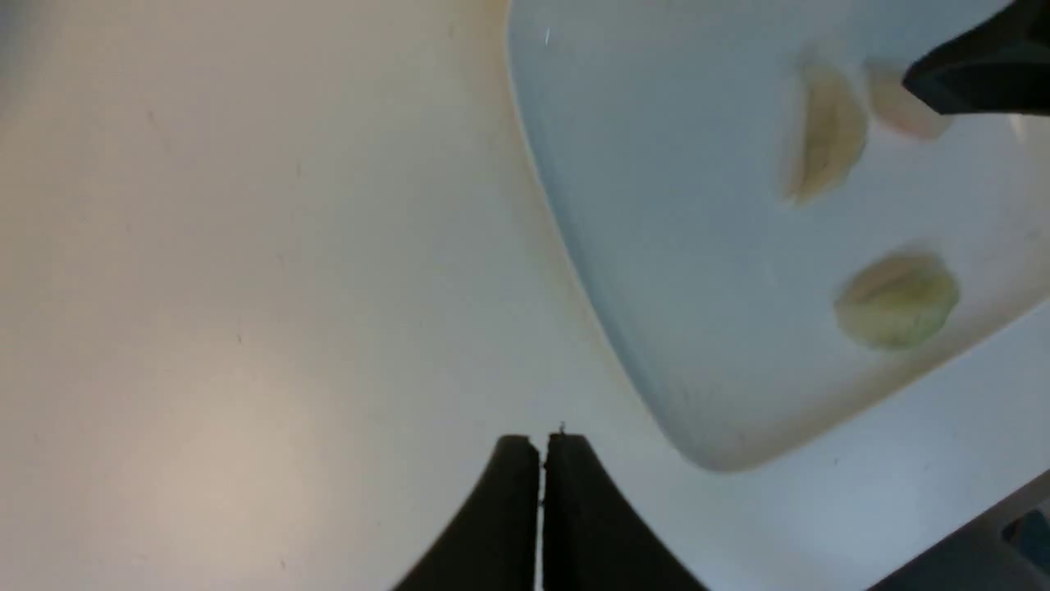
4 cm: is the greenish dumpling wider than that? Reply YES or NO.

YES.

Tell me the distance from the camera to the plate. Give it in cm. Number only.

33.3

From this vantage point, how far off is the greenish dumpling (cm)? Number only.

34.2

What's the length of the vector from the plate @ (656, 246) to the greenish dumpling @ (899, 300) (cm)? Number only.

11.5

